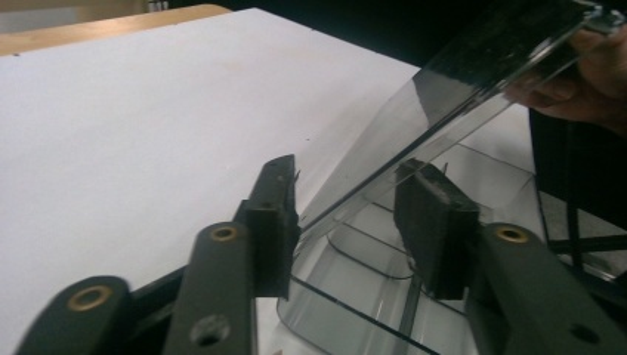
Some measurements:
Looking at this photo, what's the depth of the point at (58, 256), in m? about 0.17 m
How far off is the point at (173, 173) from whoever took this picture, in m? about 0.23 m
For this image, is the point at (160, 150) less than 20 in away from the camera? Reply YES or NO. YES
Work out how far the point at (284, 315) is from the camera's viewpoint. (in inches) about 7 in
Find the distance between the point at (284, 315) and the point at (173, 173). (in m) about 0.13 m
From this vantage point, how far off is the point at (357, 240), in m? about 0.22 m
